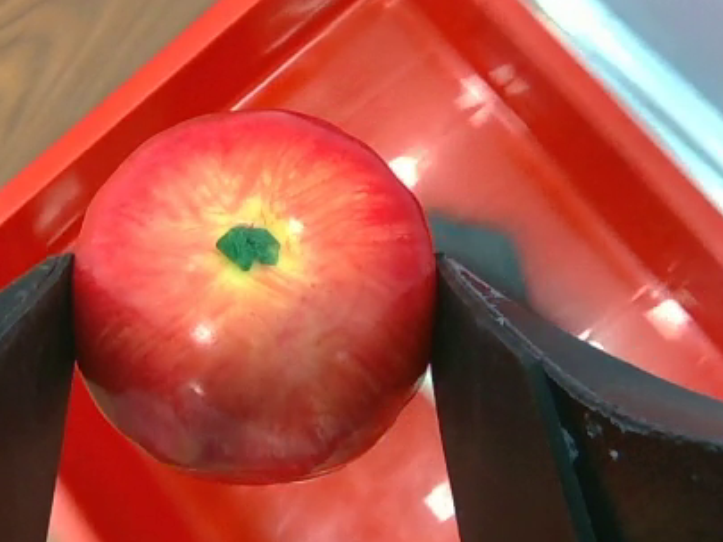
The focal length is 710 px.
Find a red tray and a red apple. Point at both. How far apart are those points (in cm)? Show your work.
Red tray: at (379, 27), depth ≈ 36.5 cm
Red apple: at (256, 268), depth ≈ 11.6 cm
Difference across the image ≈ 11.6 cm
Depth difference = 36.5 − 11.6 = 24.9 cm
Distance = √(difference across the image² + depth difference²) = √(11.6² + 24.9²) = 27.5 cm
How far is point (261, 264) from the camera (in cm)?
11.7
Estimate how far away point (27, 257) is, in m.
0.352
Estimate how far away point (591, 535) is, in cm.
7.2
